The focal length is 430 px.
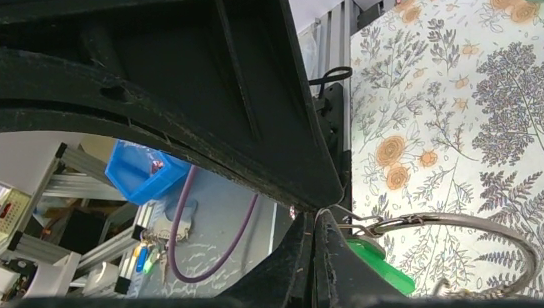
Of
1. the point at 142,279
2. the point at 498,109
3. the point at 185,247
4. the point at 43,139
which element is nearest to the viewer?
the point at 498,109

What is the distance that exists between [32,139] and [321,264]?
2.494 meters

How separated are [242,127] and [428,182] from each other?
0.318 m

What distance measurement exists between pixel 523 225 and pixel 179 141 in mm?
294

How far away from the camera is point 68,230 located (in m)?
2.783

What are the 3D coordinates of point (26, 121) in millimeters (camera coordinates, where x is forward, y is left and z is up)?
(150, 80, 11)

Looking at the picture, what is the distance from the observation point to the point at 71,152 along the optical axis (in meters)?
2.390

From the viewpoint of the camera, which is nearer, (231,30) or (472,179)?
(231,30)

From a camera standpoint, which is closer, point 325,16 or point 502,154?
point 502,154

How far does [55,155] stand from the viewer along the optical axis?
2328 millimetres

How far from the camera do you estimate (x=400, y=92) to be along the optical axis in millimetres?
517

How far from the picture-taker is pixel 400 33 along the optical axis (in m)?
0.577

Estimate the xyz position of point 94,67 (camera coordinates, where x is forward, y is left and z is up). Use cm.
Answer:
(12.5, 4.9, 2.4)

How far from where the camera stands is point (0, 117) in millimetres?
146

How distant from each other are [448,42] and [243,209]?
0.361m

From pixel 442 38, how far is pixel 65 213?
300.0 centimetres

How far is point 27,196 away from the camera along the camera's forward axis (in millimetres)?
2219

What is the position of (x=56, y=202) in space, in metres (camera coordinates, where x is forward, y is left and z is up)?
(3.247, 1.531, -0.350)

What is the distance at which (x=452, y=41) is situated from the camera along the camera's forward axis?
0.493 m

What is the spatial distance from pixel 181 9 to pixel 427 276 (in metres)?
0.319

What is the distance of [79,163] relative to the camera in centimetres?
242.4

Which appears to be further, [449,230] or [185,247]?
[185,247]

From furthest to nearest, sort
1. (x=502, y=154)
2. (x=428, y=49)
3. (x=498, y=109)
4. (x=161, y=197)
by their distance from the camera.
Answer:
(x=161, y=197)
(x=428, y=49)
(x=498, y=109)
(x=502, y=154)
